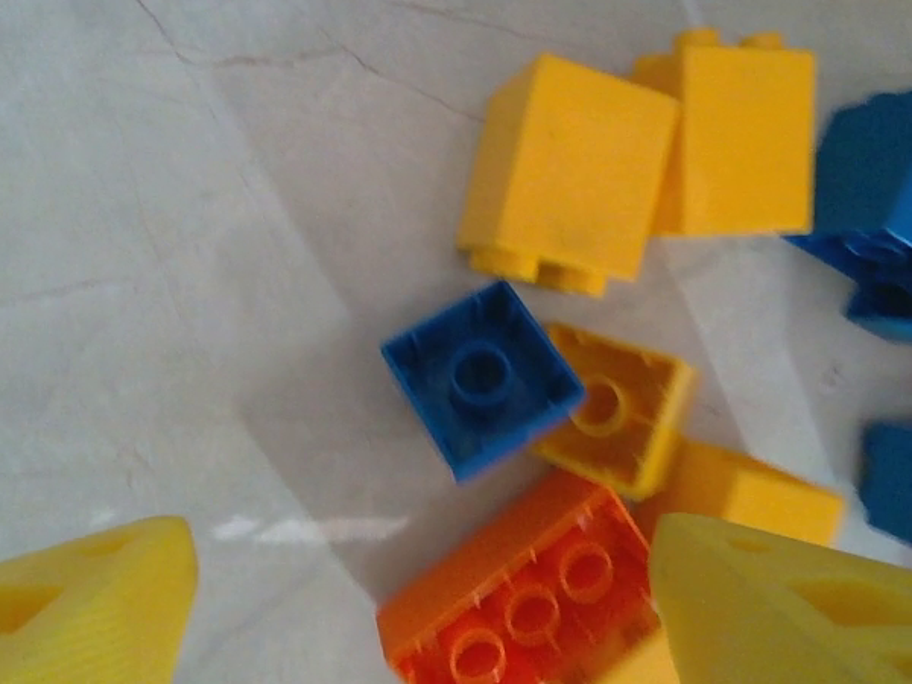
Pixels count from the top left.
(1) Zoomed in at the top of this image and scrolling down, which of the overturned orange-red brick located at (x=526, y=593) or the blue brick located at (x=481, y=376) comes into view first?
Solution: the blue brick
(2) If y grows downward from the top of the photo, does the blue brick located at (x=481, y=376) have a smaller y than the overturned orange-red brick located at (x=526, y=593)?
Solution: yes
